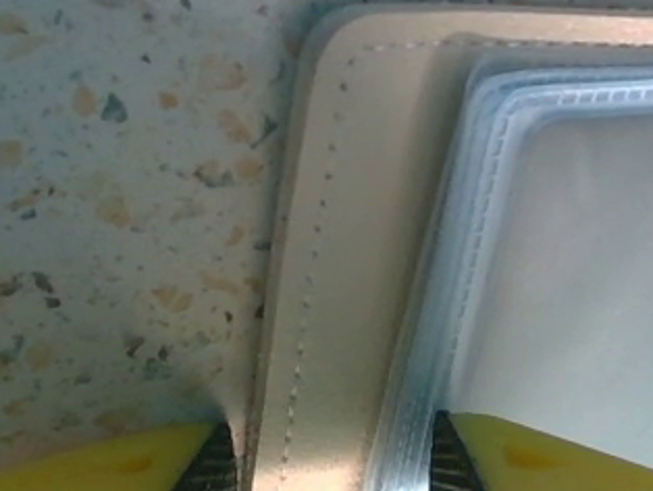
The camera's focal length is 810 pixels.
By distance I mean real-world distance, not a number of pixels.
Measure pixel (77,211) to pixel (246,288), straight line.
My estimate is 0.02 metres.
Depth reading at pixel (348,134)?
Approximately 0.08 metres.
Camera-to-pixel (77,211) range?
Looks like 0.07 metres.
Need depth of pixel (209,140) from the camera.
0.07 metres or so.
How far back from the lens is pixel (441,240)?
I'd estimate 0.08 metres.
